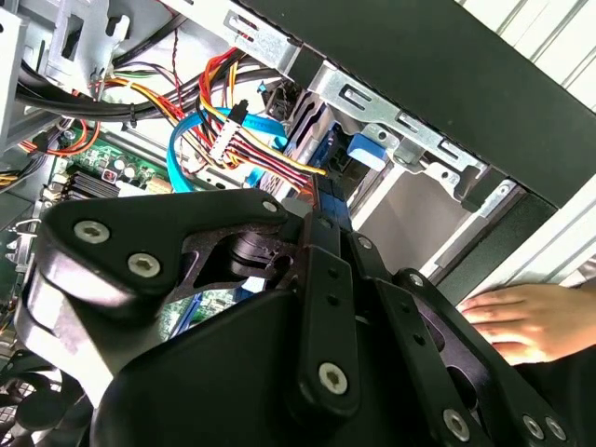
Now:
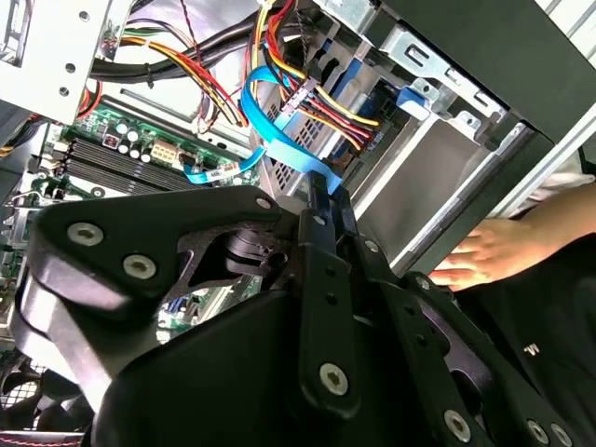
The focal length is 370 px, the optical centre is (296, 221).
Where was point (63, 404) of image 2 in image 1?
[33, 435]
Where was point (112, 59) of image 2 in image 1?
[96, 98]
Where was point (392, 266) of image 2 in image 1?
hidden
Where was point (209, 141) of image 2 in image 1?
[208, 181]
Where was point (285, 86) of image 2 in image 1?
[212, 129]
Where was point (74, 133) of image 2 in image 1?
[78, 167]
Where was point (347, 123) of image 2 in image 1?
[290, 170]
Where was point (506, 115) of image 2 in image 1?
[486, 169]
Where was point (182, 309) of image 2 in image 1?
hidden
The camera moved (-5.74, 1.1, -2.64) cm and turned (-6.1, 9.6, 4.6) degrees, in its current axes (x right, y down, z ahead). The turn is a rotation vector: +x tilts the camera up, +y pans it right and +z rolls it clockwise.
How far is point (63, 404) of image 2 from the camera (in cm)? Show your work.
In image 1: (33, 435)
Lens distortion: small
With the camera's turn undone = (33, 435) rotated by (6.1, -9.6, -4.6) degrees = (-33, 435)
Disparity in x = -33 - 63 = -96 px
Pixels from centre = -33 - 296 = -329 px
Depth = (focal length · move right - pixels from centre · move ahead) / disparity = (370 · (-5.74) - (-329) · (-2.64)) / (-96) = (-2123.8 - 868.56) / (-96) = -2992.36 / (-96) = 31.2 cm
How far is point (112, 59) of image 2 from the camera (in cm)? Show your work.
In image 1: (96, 98)
Lens distortion: small
With the camera's turn undone = (96, 98) rotated by (6.1, -9.6, -4.6) degrees = (-18, 56)
Disparity in x = -18 - 112 = -130 px
Pixels from centre = -18 - 296 = -314 px
Depth = (focal length · move right - pixels from centre · move ahead) / disparity = (370 · (-5.74) - (-314) · (-2.64)) / (-130) = (-2123.8 - 828.96) / (-130) = -2952.76 / (-130) = 22.7 cm
